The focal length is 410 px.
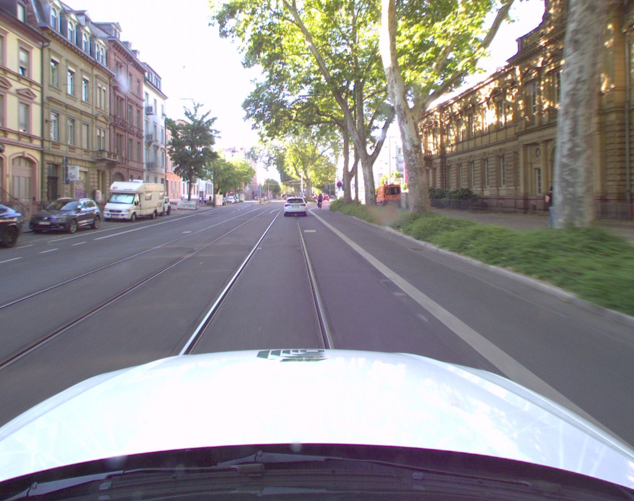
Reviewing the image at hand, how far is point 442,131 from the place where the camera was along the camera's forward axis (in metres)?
41.3

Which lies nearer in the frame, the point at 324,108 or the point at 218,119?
the point at 324,108

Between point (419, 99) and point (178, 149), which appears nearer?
point (419, 99)

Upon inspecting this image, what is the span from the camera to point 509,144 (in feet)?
99.1

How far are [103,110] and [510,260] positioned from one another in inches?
1449

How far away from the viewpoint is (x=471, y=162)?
36.9 m

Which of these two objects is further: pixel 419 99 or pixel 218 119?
pixel 218 119

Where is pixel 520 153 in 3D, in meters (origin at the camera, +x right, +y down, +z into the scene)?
(13.25, -6.40, 27.59)

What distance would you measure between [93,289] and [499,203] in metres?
31.3

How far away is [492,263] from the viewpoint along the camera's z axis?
8839 mm

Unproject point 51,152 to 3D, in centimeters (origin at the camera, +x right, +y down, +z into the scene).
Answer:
(-1854, -669, 2669)

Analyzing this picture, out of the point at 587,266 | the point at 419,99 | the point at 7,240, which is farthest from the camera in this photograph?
the point at 419,99

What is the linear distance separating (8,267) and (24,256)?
1.89m

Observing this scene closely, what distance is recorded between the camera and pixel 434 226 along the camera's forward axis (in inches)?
549

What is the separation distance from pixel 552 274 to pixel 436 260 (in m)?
2.87

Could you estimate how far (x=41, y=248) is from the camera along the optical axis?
13.3 m

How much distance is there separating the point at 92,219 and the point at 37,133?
9.87 metres

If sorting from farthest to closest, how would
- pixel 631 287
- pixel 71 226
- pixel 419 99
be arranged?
pixel 71 226, pixel 419 99, pixel 631 287

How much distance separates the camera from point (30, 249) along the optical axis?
13.3 m

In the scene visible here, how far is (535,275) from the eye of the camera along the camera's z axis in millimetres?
7685

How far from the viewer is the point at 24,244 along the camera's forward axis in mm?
14956

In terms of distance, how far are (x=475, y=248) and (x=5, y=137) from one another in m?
26.1

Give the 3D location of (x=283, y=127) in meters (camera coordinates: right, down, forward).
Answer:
(-3.69, -12.96, 42.31)
